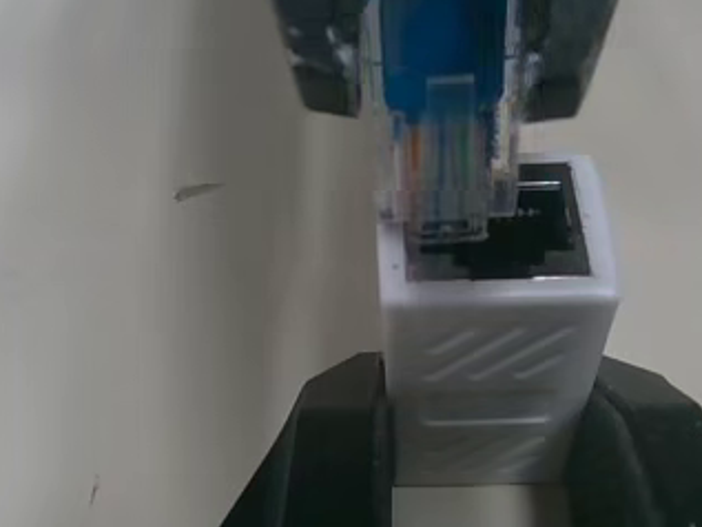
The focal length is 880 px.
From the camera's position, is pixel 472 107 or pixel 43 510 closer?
pixel 472 107

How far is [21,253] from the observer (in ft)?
0.410

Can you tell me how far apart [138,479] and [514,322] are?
51mm

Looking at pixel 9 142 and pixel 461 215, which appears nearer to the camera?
pixel 461 215

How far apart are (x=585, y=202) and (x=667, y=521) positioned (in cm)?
2.8

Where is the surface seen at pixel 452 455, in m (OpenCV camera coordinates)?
(0.011, 0.020, 0.089)

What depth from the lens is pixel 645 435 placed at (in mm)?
73

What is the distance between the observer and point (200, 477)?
0.328 ft

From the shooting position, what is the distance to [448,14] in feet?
0.212

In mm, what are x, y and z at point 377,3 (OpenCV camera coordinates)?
(2, -19, 65)

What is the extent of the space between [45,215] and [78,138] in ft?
0.056

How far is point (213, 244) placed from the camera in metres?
0.123

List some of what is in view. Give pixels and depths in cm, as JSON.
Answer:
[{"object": "coupler", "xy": [497, 346], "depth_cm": 7.5}]

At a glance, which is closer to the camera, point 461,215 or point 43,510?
point 461,215

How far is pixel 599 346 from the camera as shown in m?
0.076

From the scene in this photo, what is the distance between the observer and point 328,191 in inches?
5.05

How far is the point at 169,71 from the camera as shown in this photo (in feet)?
0.495

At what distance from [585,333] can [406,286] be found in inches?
0.63
